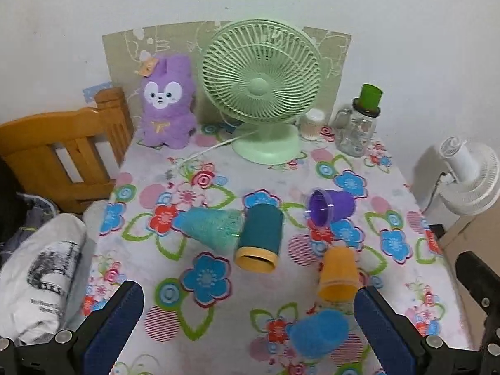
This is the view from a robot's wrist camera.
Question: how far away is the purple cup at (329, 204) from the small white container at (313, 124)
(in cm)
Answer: Estimated: 28.2 centimeters.

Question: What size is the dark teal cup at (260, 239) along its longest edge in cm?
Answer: I'd say 11.7 centimeters.

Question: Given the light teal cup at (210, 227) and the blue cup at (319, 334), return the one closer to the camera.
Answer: The blue cup, it seems.

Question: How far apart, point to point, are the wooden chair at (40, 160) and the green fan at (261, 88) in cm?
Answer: It comes to 75.5 centimeters.

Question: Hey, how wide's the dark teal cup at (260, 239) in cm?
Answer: I'd say 6.6 centimeters.

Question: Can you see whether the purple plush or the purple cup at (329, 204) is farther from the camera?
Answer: The purple plush sits farther back.

